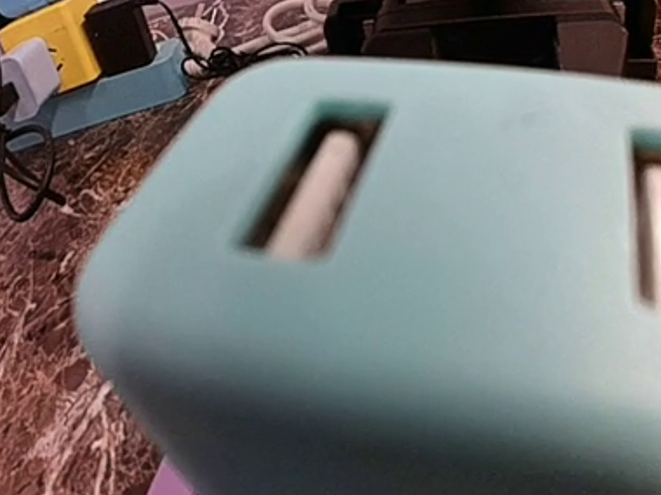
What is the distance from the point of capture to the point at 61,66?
36.8 cm

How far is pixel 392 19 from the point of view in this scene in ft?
0.512

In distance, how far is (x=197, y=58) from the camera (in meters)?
0.420

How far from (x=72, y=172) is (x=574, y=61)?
0.314 metres

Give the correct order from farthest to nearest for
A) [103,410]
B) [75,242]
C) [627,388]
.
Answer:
[75,242], [103,410], [627,388]

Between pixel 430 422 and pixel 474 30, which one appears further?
pixel 474 30

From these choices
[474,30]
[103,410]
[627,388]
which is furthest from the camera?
[103,410]

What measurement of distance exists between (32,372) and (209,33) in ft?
1.018

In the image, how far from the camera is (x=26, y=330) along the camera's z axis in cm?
24.8

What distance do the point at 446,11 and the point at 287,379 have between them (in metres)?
0.144

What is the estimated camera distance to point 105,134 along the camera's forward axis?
387 mm

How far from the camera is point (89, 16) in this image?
36.1 cm

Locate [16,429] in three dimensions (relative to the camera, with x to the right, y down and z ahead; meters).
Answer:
(-0.123, 0.070, 0.203)

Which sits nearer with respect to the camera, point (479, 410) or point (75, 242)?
point (479, 410)

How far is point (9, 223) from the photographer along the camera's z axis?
328mm

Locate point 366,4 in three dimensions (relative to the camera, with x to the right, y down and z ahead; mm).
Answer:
(10, -73, 170)

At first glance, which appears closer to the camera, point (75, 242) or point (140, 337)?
point (140, 337)

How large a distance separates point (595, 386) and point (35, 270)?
0.302 m

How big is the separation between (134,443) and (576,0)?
0.195 meters

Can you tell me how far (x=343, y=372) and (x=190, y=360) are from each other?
0.034 feet

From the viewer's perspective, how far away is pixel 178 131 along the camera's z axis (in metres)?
0.359

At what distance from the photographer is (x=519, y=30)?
0.148 metres

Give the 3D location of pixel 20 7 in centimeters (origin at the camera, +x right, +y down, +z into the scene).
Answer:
(-22.3, -16.8, 36.2)
